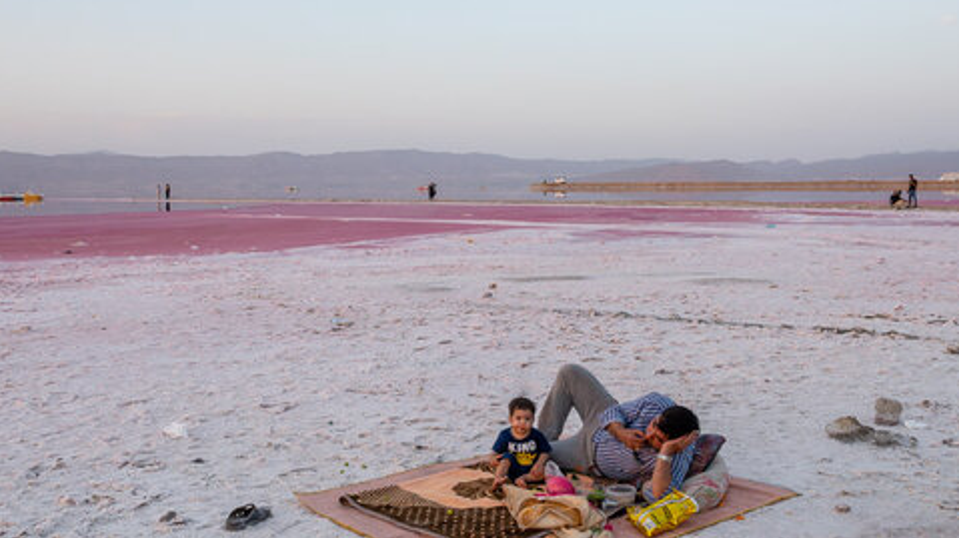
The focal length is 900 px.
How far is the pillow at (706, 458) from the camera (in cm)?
571.7
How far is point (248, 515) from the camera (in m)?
5.262
